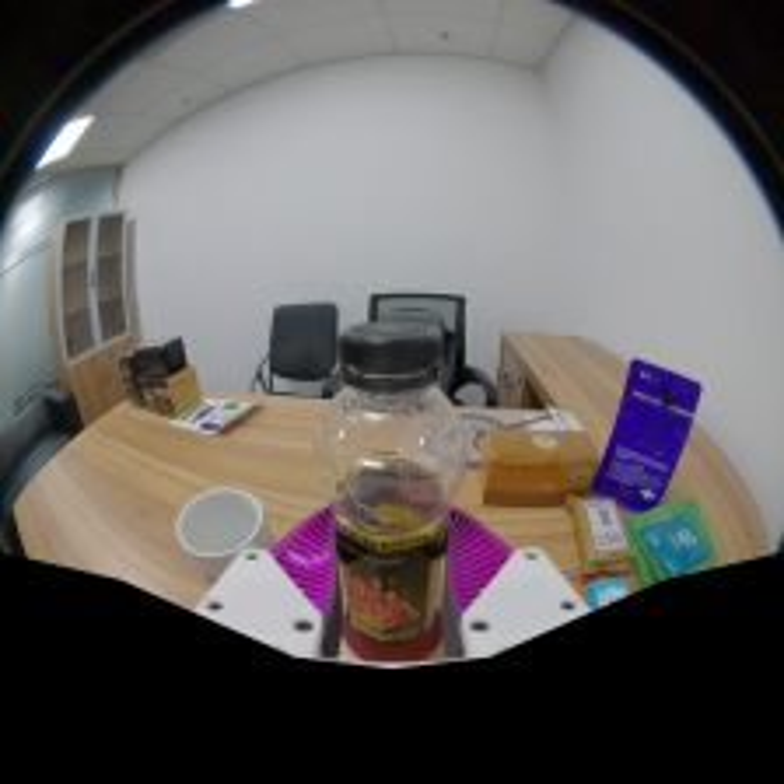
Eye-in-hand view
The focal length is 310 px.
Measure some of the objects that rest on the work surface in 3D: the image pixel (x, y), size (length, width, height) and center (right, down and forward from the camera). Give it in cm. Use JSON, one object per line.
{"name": "brown snack packet", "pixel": [603, 547], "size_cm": [10.9, 7.7, 3.3], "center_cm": [24.2, 17.0, 26.6]}

